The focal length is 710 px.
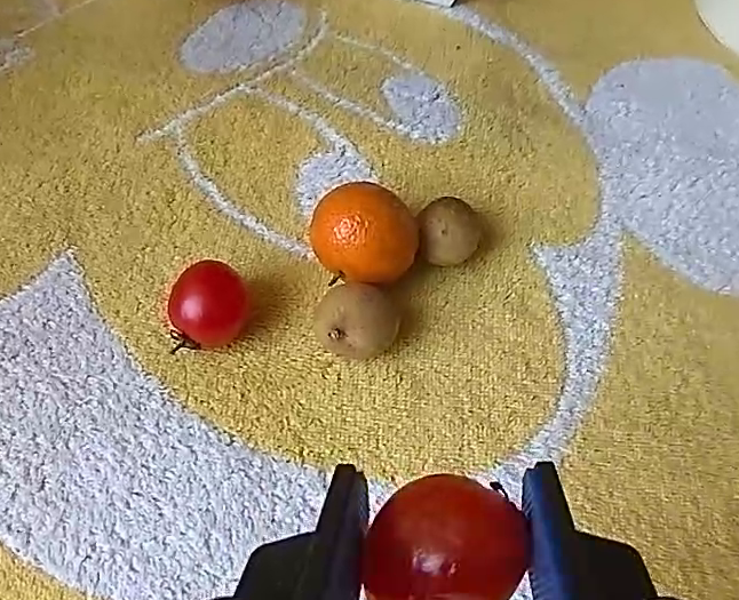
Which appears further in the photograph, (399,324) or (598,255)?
(598,255)

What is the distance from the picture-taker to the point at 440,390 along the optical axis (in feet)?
0.814

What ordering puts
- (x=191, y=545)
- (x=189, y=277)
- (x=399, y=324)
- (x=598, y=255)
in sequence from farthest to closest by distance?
(x=598, y=255) → (x=399, y=324) → (x=189, y=277) → (x=191, y=545)

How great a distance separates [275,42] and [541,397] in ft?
0.692

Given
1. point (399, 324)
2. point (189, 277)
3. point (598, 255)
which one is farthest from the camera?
point (598, 255)

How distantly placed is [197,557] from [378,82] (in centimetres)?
21.6

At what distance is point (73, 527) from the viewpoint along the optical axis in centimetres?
21.1

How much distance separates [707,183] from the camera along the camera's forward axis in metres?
0.304

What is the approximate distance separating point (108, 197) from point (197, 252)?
1.90 inches

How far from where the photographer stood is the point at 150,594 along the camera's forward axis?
0.668 feet

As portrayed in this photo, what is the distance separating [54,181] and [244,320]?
11.2cm

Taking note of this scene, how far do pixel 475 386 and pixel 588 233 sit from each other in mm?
90

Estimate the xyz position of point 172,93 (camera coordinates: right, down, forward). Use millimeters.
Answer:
(-90, -92, 299)

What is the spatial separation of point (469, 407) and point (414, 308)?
44mm

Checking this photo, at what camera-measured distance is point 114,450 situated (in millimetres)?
226

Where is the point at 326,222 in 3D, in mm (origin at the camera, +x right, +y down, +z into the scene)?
(-15, -27, 245)

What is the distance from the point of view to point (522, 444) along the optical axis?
24.0 cm

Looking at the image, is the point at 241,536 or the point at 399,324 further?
the point at 399,324

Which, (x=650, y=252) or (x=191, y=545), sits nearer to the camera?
(x=191, y=545)

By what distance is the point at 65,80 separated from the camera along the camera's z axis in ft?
0.989

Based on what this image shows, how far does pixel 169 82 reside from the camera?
11.89 inches

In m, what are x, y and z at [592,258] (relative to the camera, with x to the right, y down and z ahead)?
(0.092, -0.017, 0.282)

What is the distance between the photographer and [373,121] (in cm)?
29.7
